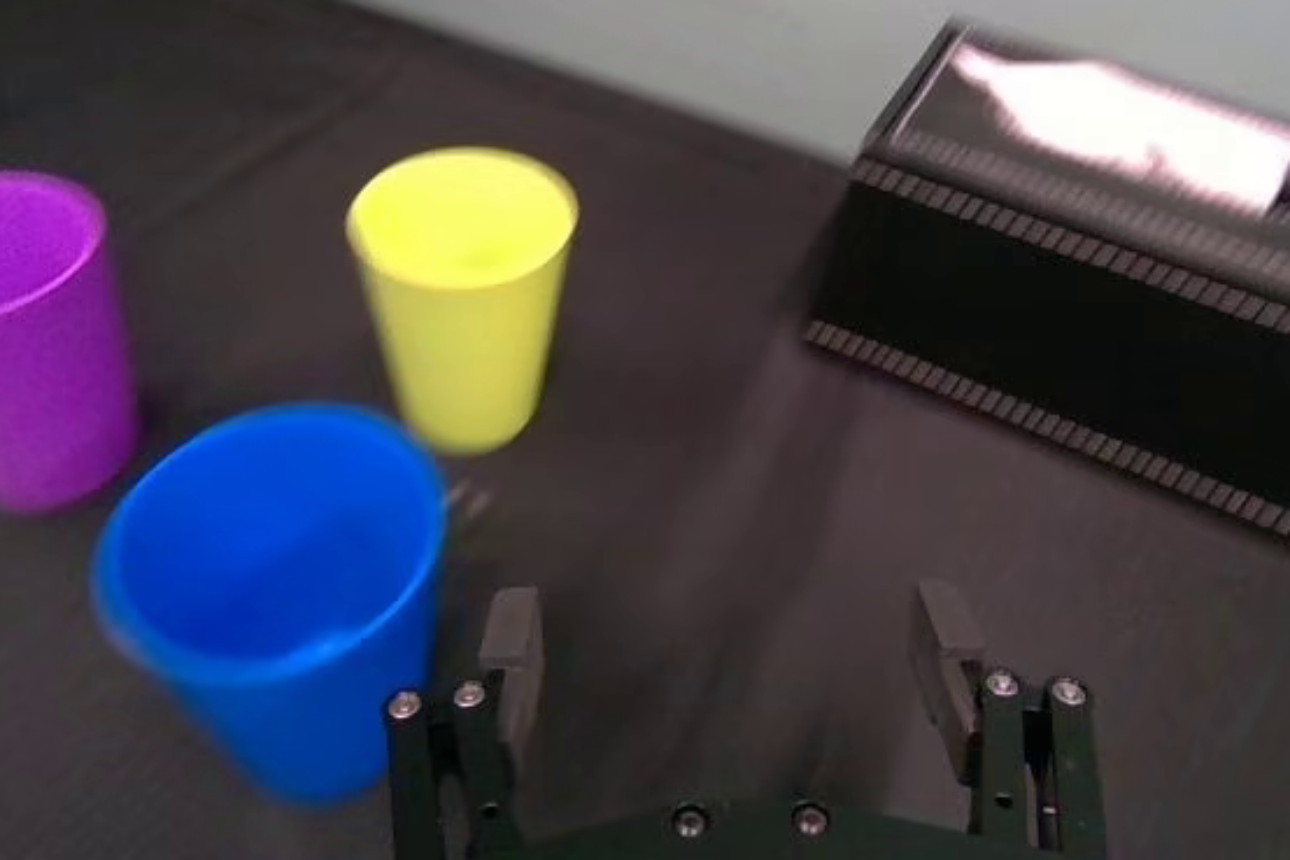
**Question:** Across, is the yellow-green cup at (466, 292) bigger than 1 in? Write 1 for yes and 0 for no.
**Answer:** 1

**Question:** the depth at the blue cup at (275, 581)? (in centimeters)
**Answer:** 23.0 cm.

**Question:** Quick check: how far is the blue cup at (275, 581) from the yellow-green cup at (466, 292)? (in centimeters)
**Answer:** Just about 8.8 cm.

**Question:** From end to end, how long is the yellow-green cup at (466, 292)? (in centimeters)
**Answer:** I make the yellow-green cup at (466, 292) about 9.5 cm.

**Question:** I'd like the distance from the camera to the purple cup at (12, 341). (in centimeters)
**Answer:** The purple cup at (12, 341) sits about 22.4 cm away.

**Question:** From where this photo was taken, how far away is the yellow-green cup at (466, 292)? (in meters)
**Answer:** The yellow-green cup at (466, 292) sits about 0.249 m away.

